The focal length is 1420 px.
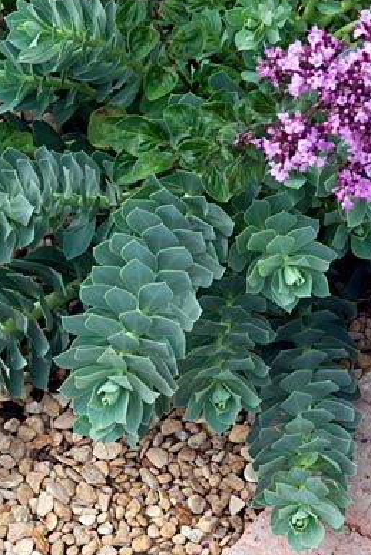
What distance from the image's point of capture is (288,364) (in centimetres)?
262

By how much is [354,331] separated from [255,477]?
37 centimetres

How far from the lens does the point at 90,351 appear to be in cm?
225

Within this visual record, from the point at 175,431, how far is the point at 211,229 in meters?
0.63

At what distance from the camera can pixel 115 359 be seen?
87.6 inches

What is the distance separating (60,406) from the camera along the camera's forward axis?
287 cm

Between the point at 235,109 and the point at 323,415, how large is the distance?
1.83ft

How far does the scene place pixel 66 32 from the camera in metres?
2.36

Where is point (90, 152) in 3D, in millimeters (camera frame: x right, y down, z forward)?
(-187, -247, 2829)

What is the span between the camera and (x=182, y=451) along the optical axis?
9.25ft

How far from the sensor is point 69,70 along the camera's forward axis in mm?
2558

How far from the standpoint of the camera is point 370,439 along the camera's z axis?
2737mm

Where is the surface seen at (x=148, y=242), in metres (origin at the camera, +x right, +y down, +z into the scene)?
(-0.06, -0.06, 2.31)

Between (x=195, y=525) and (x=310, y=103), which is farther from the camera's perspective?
(x=195, y=525)

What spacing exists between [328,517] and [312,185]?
59 cm

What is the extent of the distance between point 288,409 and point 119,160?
539mm

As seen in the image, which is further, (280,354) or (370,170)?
(280,354)

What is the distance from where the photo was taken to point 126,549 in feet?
8.86

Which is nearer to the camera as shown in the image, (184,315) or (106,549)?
(184,315)

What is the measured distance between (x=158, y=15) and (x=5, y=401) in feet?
2.73

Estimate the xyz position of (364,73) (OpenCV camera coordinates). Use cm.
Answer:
(27, -30, 212)
